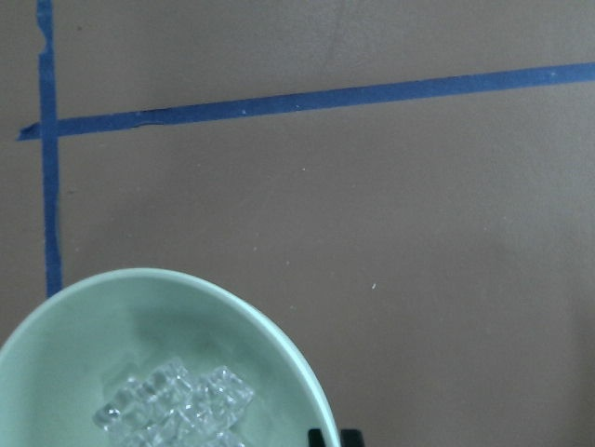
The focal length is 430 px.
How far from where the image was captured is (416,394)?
0.226 m

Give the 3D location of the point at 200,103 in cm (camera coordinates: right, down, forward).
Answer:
(-5.6, -6.7, 24.3)

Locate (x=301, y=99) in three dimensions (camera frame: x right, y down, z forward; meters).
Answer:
(0.002, -0.068, 0.240)

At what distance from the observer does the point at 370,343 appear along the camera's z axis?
9.00 inches

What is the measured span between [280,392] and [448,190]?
135 mm

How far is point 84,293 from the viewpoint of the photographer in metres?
0.184

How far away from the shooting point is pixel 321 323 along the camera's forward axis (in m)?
0.231

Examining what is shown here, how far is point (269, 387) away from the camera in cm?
19.7

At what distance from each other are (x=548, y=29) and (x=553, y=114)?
0.047 m

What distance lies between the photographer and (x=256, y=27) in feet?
0.801

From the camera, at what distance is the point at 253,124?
0.789 feet

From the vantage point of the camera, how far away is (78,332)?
18.6 cm

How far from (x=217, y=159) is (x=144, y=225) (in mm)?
55

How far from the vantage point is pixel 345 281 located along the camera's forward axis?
0.760 feet

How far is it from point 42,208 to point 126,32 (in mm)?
113

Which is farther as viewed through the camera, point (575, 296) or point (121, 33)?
point (121, 33)

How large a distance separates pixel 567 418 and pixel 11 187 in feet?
1.078

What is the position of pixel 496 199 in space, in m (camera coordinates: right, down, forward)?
(0.106, -0.012, 0.230)

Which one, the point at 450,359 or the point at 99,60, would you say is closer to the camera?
the point at 450,359

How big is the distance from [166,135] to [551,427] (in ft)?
0.846
